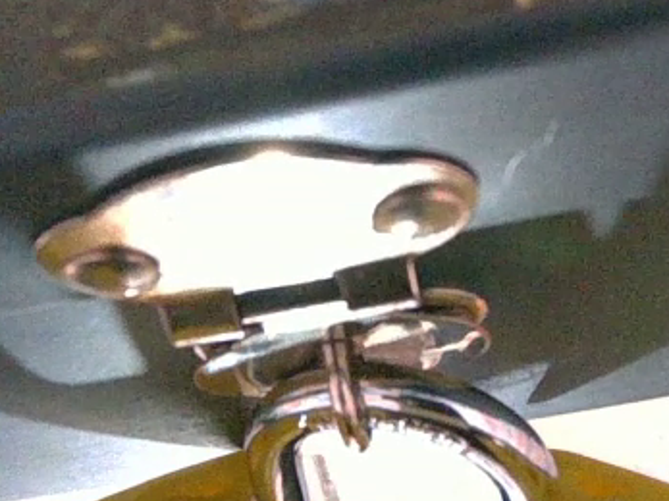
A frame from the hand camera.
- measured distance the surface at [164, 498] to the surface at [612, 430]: 39.2 cm
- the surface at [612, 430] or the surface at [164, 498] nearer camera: the surface at [164, 498]
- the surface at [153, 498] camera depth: 7.9 cm
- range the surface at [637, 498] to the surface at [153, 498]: 4.9 cm
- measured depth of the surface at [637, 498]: 7.5 cm
